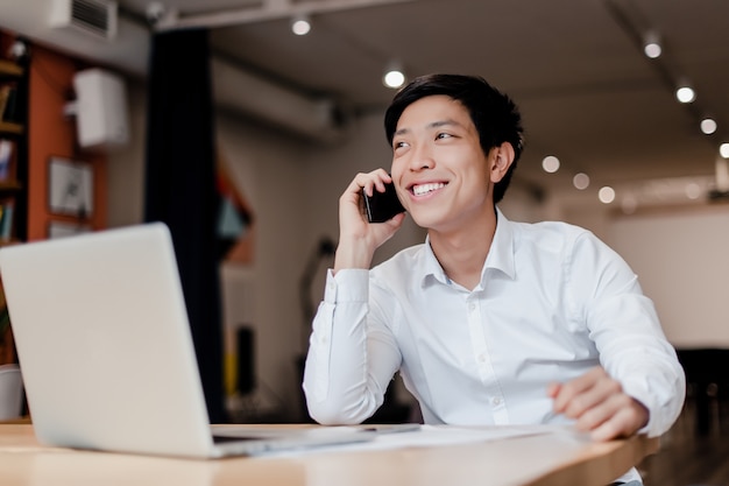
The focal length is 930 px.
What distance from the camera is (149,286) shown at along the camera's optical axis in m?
1.00

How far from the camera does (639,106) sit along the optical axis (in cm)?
801

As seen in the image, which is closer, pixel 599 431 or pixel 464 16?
pixel 599 431

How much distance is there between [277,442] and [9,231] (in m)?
4.43

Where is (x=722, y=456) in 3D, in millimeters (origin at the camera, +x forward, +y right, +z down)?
(7078, 2717, 1617)

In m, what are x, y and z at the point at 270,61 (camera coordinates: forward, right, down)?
(6.70, -0.67, -1.31)

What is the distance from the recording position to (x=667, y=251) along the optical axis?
46.9 ft

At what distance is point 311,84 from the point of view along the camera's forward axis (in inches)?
291

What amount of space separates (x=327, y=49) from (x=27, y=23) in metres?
2.11

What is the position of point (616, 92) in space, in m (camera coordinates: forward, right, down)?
(7.54, 2.04, -1.21)

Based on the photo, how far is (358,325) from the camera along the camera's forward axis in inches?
65.8

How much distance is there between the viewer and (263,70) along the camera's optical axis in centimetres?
698

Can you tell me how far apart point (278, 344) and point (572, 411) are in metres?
6.74

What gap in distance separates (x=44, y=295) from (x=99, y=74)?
469cm

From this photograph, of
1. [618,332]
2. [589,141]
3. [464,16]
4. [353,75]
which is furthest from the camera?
[589,141]

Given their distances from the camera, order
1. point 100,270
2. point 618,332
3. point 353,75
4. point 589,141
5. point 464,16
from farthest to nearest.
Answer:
point 589,141, point 353,75, point 464,16, point 618,332, point 100,270

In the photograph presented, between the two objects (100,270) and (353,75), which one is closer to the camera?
(100,270)

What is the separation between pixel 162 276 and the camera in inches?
38.9

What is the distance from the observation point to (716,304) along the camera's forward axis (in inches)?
533

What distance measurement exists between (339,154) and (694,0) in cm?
373

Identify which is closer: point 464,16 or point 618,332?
point 618,332

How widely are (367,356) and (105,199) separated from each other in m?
4.56

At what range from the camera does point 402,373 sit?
75.6 inches
